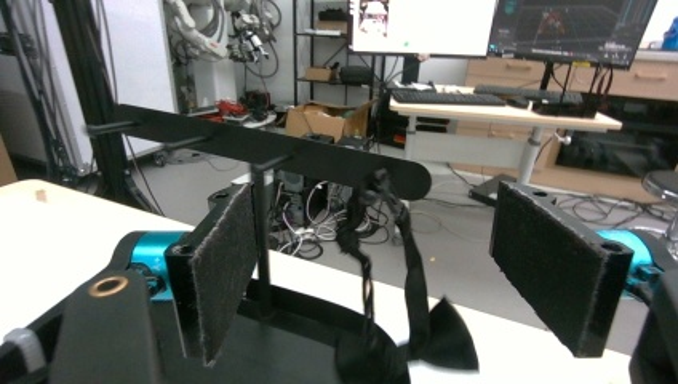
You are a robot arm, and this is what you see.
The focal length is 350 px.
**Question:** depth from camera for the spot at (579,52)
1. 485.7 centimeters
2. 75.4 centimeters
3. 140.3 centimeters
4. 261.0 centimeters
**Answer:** 3

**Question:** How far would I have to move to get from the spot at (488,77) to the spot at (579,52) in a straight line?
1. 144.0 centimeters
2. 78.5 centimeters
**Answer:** 2

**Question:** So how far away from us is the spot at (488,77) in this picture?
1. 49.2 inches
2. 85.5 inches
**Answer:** 2

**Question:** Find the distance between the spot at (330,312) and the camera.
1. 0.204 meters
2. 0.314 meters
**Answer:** 2

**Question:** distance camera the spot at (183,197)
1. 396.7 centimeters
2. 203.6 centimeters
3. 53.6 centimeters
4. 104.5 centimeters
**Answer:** 2

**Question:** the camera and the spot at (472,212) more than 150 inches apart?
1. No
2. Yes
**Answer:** 1

